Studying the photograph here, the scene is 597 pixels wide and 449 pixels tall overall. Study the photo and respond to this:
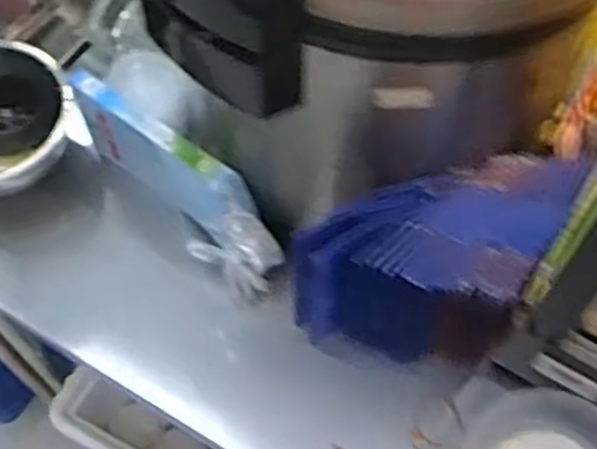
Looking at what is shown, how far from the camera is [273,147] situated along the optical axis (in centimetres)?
71.5

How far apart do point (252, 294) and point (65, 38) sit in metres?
0.437

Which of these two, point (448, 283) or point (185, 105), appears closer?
point (448, 283)

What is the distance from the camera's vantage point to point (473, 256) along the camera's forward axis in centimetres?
60.2

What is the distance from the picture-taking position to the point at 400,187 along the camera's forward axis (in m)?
0.632

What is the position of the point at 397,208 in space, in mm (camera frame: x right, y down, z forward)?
(80, -13, 623)

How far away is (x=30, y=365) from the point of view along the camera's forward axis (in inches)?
44.16

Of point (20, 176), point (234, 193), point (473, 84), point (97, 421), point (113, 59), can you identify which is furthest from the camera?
point (97, 421)

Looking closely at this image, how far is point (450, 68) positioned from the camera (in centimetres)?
62.0

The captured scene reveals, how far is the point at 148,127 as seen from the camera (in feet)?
2.381

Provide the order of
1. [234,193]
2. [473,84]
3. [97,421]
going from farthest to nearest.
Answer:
1. [97,421]
2. [234,193]
3. [473,84]

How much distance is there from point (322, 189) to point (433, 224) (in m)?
0.135

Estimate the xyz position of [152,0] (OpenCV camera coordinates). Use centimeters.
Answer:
(-10.2, -15.7, 57.5)

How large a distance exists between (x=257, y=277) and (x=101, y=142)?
8.62 inches

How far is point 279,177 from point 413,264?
0.185m

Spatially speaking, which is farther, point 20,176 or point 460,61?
point 20,176

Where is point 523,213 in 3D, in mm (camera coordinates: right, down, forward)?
(182, -9, 619)

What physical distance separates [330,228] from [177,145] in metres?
0.186

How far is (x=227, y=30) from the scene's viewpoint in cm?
50.1

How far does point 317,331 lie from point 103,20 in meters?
0.430

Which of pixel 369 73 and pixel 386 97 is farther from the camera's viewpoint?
pixel 369 73

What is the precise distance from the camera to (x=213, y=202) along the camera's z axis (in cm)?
71.9

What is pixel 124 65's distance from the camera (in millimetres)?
874
